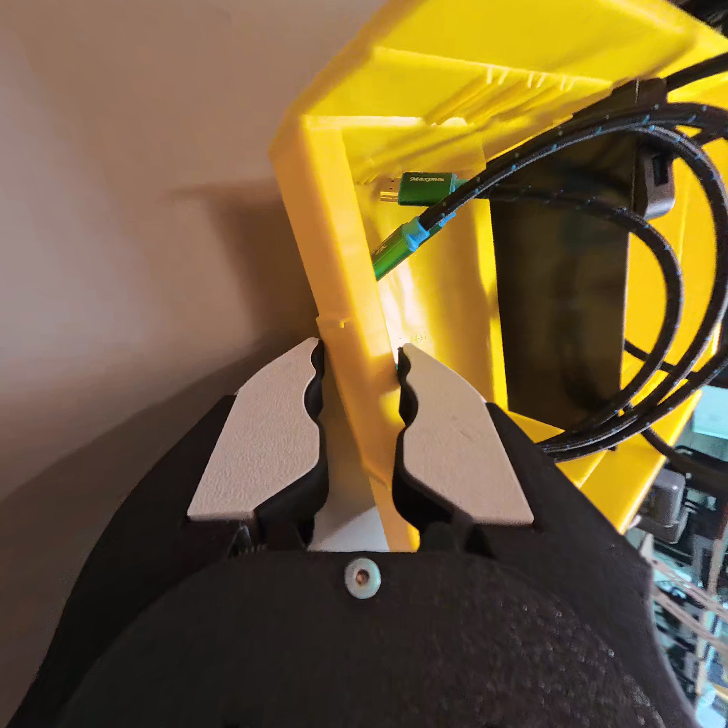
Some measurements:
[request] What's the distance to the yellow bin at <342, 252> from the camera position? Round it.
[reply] The depth is 10 centimeters.
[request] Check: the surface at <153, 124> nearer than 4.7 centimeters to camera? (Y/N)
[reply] N
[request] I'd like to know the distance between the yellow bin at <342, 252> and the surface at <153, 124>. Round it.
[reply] About 8 centimeters apart.
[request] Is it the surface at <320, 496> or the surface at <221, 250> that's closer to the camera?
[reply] The surface at <320, 496> is in front.
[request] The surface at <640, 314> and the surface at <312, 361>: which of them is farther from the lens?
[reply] The surface at <640, 314> sits farther back.
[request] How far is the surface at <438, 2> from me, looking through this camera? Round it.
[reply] 6 centimeters or so.
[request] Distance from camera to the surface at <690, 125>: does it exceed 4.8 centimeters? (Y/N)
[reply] Y
